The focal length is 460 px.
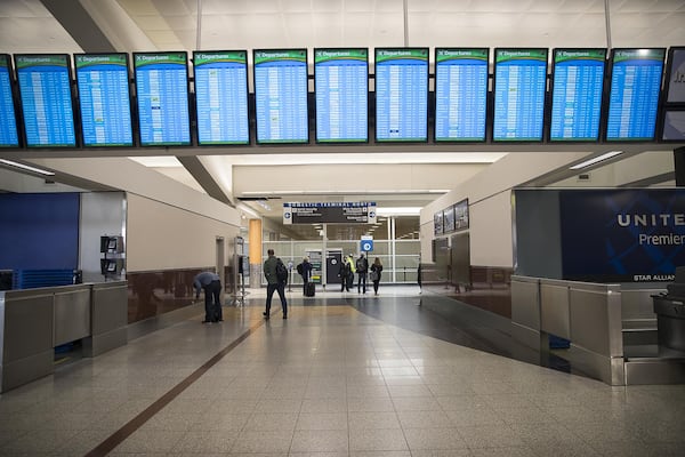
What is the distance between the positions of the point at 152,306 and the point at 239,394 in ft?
17.7

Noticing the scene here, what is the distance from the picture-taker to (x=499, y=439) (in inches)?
144

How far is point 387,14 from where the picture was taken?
6.92m

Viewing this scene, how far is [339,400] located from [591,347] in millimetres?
3170

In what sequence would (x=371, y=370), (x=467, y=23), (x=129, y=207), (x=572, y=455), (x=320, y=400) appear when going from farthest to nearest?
(x=129, y=207), (x=467, y=23), (x=371, y=370), (x=320, y=400), (x=572, y=455)

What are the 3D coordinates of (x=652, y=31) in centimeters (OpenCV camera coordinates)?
(495, -314, 727)

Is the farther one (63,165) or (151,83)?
(63,165)

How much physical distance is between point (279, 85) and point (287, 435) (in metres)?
3.67

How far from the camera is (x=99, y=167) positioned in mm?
7637

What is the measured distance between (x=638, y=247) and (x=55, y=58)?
897 cm

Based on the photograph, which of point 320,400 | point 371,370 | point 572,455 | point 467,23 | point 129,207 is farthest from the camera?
point 129,207

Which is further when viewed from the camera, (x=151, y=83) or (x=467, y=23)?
(x=467, y=23)

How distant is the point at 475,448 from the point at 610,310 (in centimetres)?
273

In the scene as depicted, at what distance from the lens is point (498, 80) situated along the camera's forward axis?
17.1ft

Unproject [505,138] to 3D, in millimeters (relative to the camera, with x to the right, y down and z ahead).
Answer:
(1878, -1034, 5262)

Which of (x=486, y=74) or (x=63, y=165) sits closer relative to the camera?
(x=486, y=74)

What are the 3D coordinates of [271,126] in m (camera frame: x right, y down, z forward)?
(-0.83, -1.19, 5.29)

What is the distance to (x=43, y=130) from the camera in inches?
205

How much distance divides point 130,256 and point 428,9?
6.73 meters

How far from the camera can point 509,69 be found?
5.19 m

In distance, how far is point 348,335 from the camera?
8.83m

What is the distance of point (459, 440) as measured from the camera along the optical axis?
364 centimetres

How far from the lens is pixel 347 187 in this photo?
1644 cm
